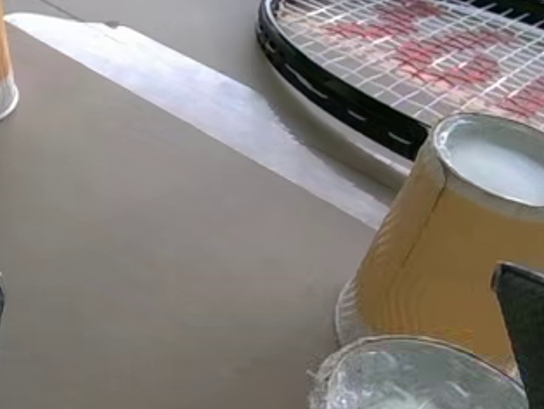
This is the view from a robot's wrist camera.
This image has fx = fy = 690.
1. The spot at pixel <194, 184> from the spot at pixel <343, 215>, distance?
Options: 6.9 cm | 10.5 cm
6.9 cm
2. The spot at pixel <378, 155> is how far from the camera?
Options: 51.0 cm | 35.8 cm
35.8 cm
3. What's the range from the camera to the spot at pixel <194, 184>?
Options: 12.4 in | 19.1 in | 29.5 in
12.4 in
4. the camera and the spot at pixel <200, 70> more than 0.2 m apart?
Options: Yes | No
Yes
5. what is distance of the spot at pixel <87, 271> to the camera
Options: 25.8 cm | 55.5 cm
25.8 cm
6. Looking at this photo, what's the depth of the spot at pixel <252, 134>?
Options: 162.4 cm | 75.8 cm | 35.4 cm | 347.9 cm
35.4 cm
